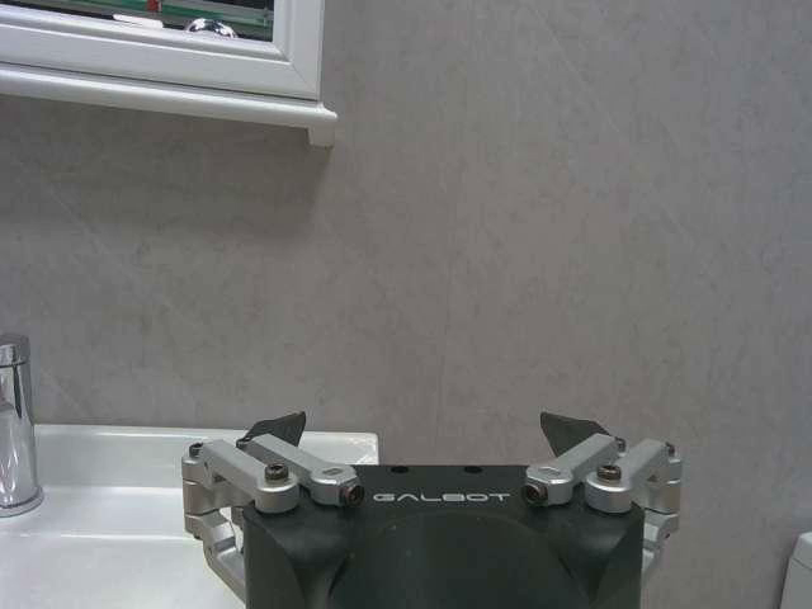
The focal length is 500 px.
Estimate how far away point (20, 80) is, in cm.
45.2
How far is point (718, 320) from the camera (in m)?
0.700
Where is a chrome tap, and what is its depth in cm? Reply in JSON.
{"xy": [20, 494], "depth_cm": 52.7}
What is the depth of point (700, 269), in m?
0.686
